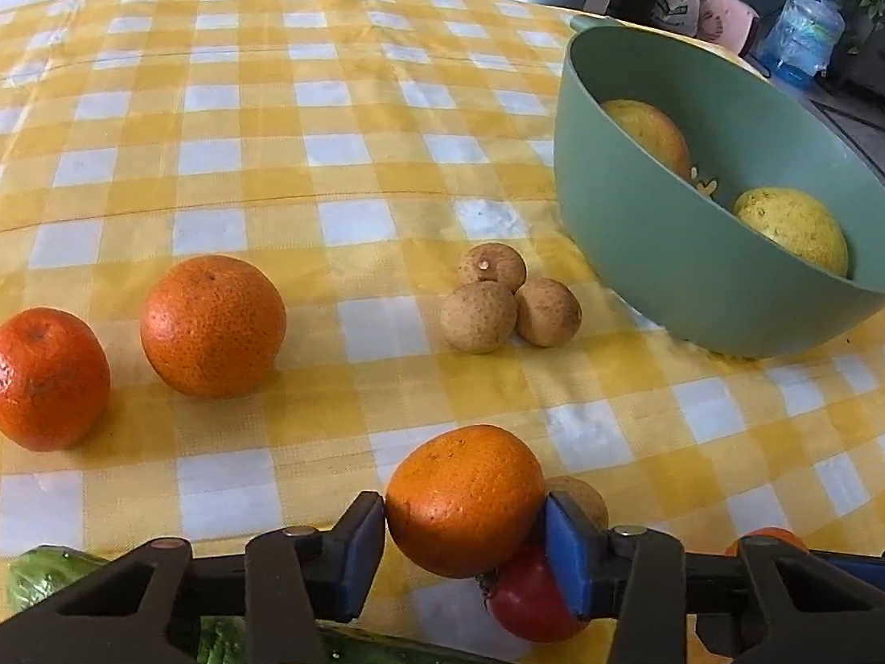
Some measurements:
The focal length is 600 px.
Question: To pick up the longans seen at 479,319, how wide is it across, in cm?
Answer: 2.8

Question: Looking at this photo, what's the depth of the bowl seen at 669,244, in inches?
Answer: 8.1

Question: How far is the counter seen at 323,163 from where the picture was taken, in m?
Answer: 0.269

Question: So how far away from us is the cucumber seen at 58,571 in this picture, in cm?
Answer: 11.3

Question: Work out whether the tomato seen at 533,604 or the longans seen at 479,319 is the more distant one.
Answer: longans

